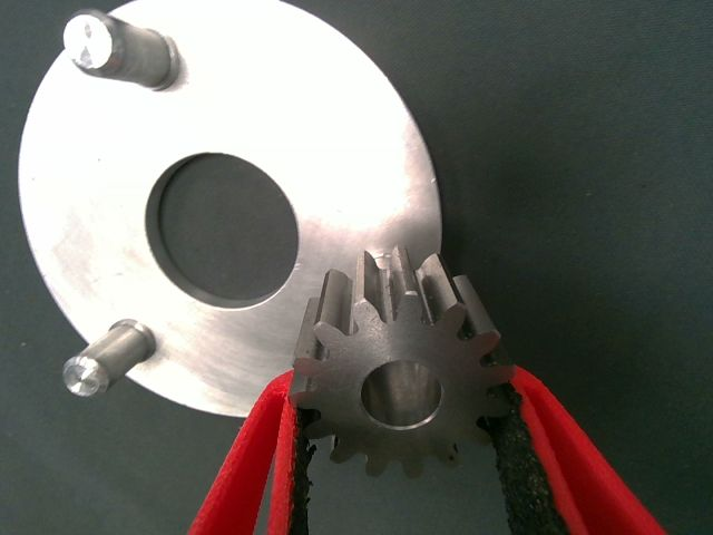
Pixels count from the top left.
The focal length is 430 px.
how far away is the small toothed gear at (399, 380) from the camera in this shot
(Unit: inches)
3.5 inches

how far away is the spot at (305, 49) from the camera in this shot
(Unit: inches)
4.5 inches

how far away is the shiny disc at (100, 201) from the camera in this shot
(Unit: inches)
5.3 inches

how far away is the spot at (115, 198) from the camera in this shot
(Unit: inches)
5.2 inches

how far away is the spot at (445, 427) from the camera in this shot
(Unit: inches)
3.2 inches

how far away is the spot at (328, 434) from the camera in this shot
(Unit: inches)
3.2 inches

